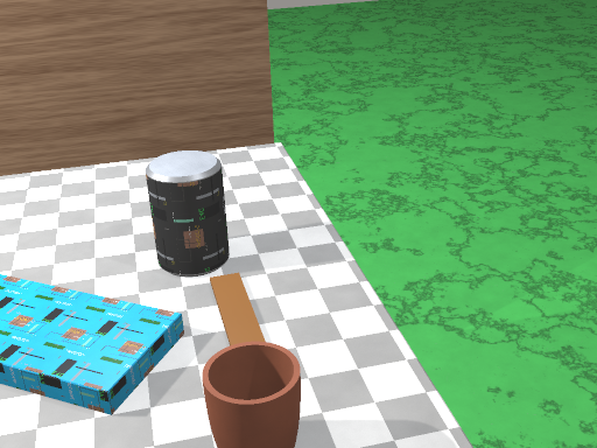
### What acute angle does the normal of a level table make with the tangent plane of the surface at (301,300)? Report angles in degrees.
90 deg

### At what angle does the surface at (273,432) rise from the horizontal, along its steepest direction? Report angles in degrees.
86 deg

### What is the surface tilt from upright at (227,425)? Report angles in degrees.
3 deg

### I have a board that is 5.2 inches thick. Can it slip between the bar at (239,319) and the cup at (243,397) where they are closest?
no

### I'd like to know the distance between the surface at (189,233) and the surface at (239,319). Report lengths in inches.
4.1 inches

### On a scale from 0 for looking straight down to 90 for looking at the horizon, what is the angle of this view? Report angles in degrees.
62 deg

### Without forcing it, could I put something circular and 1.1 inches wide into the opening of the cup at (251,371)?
yes

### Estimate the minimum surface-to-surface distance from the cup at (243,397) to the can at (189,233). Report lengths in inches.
8.4 inches

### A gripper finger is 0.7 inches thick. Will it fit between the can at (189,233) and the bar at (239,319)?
no

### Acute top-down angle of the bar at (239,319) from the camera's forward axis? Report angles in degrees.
14 deg

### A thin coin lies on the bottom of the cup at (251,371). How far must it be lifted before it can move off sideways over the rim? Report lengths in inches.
2.5 inches

